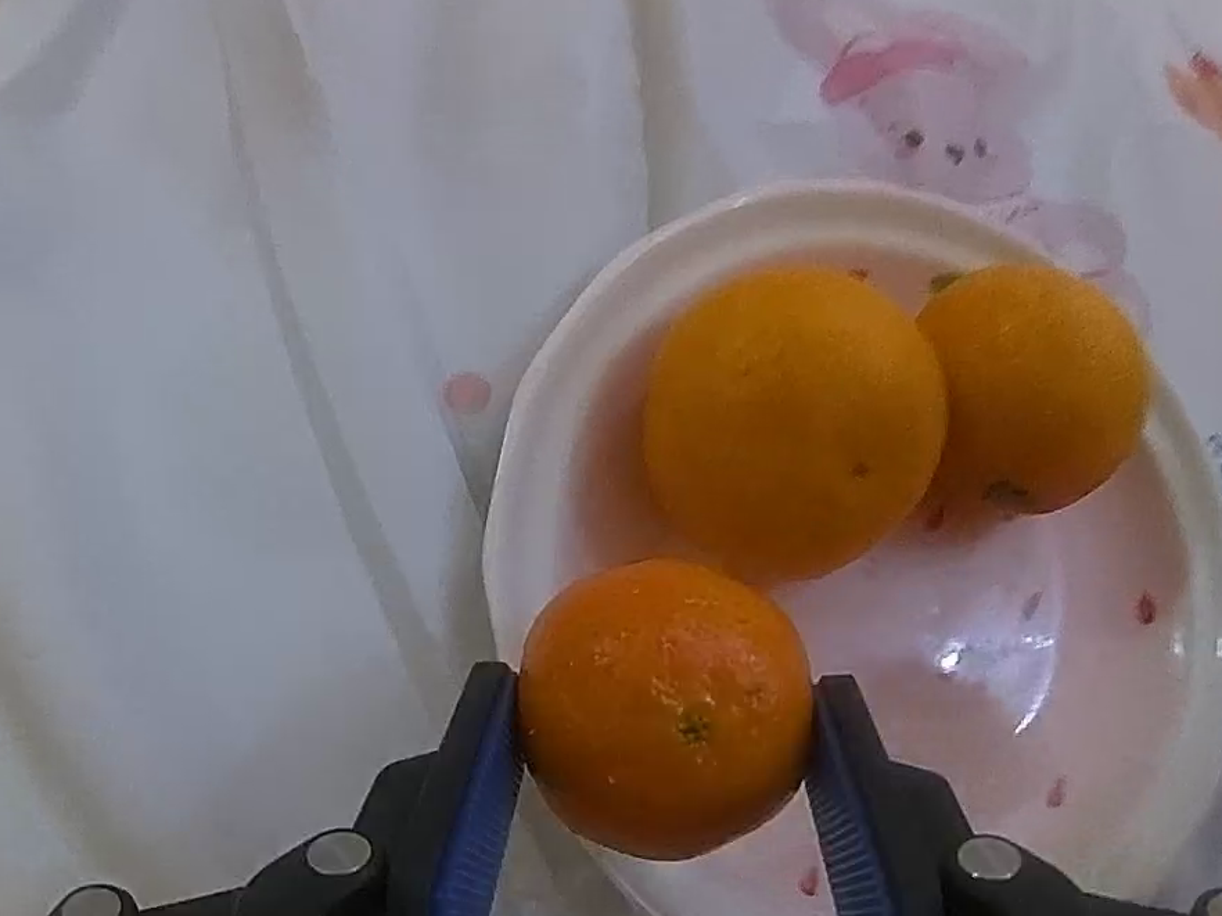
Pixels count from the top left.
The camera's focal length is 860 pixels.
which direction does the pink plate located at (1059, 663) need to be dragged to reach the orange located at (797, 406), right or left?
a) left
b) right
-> a) left
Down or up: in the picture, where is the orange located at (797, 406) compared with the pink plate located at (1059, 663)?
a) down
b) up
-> b) up
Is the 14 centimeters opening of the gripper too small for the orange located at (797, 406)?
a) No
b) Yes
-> a) No
